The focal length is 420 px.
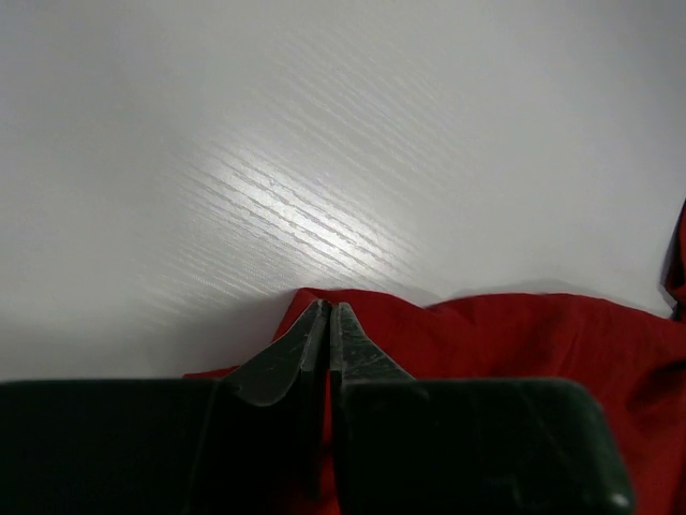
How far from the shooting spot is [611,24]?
0.283 metres

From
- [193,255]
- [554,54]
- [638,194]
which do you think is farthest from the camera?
[638,194]

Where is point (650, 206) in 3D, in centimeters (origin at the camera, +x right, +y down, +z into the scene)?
(23.7, -4.4, 32.3)

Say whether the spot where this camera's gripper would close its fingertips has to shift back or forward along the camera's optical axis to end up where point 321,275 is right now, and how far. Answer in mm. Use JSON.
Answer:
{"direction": "forward", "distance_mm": 28}

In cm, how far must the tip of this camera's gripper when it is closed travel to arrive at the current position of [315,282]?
2.8

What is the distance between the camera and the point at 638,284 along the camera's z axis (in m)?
0.319

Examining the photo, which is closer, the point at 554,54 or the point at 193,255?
the point at 193,255

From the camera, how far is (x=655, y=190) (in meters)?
0.326

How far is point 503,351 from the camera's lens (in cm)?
21.7

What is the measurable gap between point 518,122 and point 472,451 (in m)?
0.245

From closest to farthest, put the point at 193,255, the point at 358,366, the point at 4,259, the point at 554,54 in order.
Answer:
1. the point at 358,366
2. the point at 4,259
3. the point at 193,255
4. the point at 554,54

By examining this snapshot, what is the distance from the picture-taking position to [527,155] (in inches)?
9.59

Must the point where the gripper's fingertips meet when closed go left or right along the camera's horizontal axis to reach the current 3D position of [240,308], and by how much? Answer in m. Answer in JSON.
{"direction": "left", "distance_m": 0.034}

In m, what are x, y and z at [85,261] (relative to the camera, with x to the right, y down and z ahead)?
(-0.084, -0.001, 0.133)

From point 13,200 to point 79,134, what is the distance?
0.027 meters

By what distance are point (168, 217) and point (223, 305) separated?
0.122 feet

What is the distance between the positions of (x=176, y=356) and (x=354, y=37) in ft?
0.490

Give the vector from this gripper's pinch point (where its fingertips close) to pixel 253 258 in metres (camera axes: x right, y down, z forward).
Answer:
(-0.030, -0.018, 0.012)

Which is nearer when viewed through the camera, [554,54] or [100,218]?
[100,218]

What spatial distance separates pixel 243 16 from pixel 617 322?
0.276 meters

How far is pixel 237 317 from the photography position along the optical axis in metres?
0.159

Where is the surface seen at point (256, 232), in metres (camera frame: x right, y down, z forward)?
(-0.034, -0.012, 0.162)

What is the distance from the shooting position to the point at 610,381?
0.867ft

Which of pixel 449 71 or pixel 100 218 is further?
pixel 449 71

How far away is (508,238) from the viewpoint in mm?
238

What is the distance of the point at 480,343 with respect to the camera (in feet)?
0.687

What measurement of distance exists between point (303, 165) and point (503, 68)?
0.451 ft
